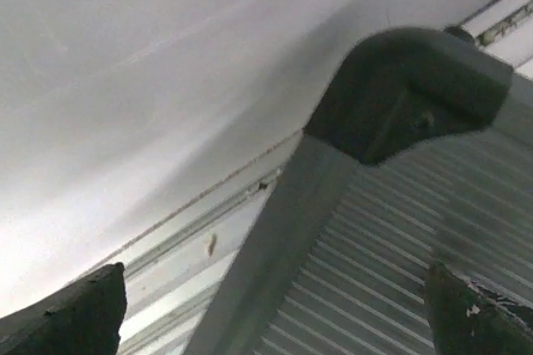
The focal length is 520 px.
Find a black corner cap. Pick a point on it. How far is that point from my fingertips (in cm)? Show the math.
Where the fingertips would meet: pixel (273, 278), depth ≈ 14.9 cm
Black corner cap: pixel (417, 89), depth ≈ 15.7 cm
Forward = object depth − fingertip depth = 15.7 − 14.9 = 0.8 cm
Right of the fingertips ≈ 4.4 cm
Down from the fingertips ≈ -5.7 cm
Straight-line distance = √(forward² + right² + down²) = √(0.8² + 4.4² + (-5.7)²) = 7.2 cm
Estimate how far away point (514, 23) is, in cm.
27.1
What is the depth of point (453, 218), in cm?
15.3
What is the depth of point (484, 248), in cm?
15.2
